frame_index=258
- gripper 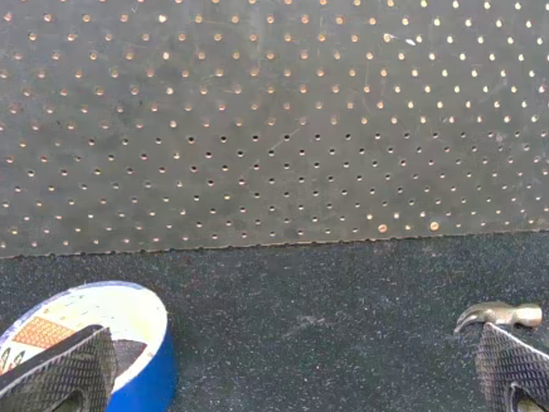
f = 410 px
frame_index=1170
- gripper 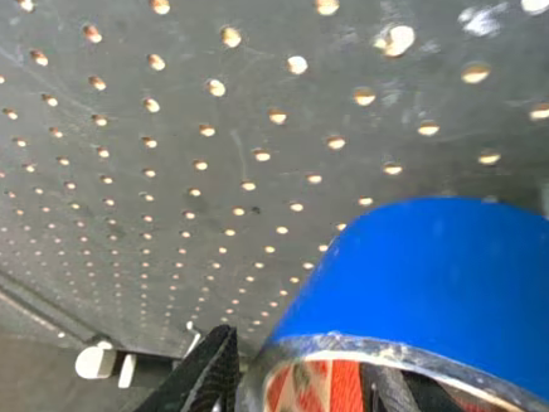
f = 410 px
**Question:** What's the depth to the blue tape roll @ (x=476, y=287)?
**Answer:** 73mm

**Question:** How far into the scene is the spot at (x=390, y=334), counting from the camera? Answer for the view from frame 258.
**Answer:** 292mm

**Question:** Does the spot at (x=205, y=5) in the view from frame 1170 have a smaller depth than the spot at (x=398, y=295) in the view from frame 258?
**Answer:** yes

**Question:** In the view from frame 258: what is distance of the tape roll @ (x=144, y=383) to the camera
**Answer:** 221mm

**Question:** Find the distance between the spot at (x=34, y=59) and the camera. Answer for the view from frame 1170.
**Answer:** 125mm

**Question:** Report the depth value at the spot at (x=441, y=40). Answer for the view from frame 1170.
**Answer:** 82mm

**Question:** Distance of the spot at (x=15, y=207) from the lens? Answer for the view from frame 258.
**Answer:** 358mm

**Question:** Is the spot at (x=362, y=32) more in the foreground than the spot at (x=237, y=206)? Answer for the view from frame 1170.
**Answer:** yes

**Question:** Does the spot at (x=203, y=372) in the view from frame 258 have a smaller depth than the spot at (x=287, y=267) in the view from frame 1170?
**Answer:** no

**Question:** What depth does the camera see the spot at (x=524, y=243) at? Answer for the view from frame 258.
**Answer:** 383mm

